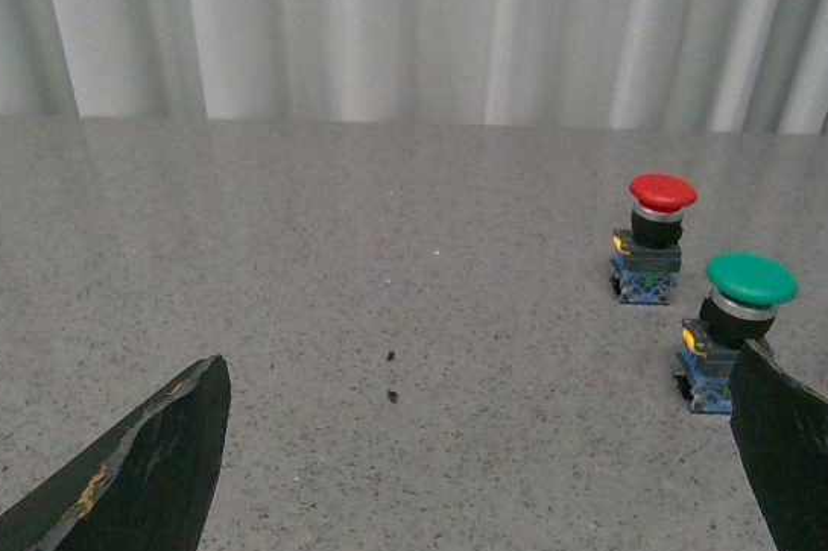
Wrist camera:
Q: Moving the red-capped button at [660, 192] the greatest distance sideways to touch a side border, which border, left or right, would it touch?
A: Left
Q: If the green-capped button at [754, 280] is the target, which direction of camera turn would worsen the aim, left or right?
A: Left
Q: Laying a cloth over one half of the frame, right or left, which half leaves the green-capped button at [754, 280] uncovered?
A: Left
